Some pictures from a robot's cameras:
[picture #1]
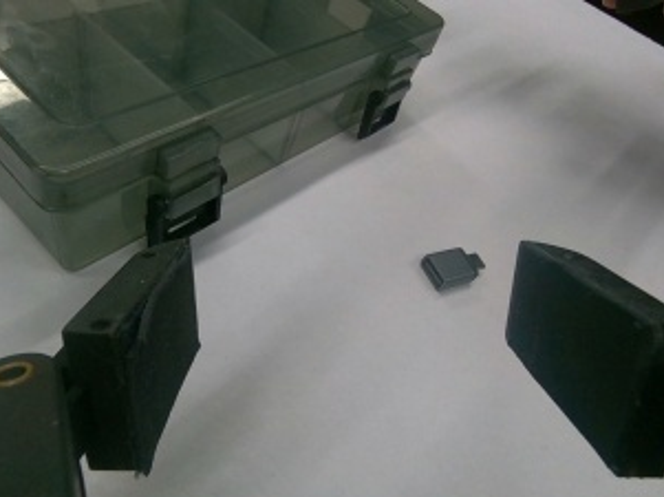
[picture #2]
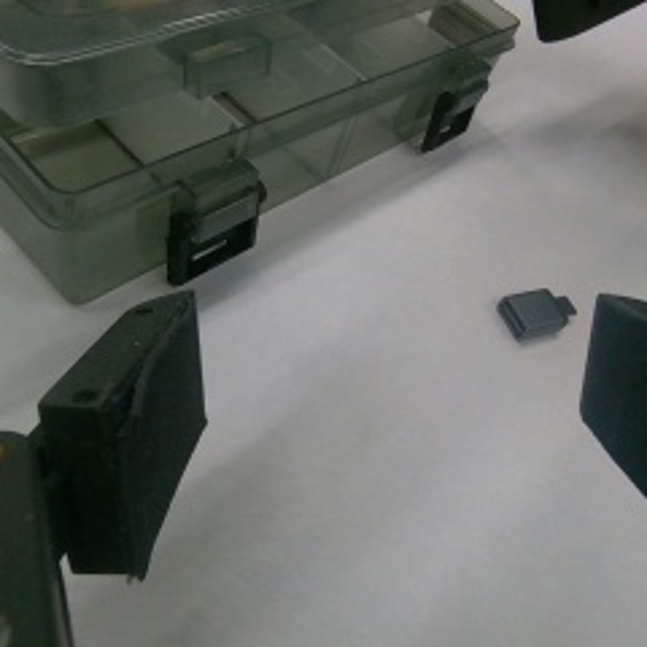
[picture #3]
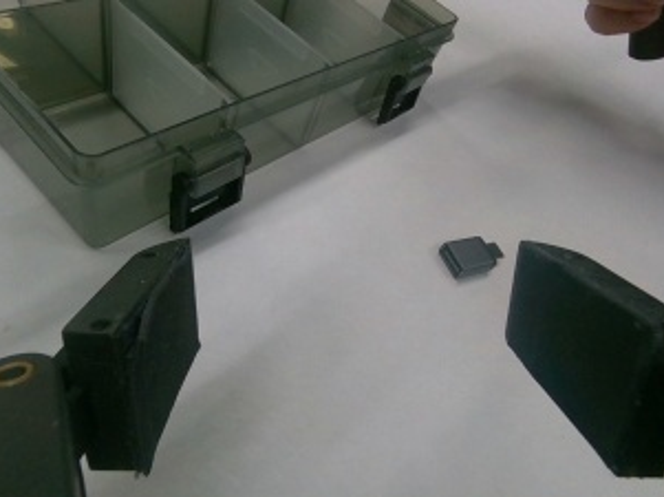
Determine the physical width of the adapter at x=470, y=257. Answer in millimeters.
15 millimeters.
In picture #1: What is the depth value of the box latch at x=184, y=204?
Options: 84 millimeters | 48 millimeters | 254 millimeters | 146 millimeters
146 millimeters
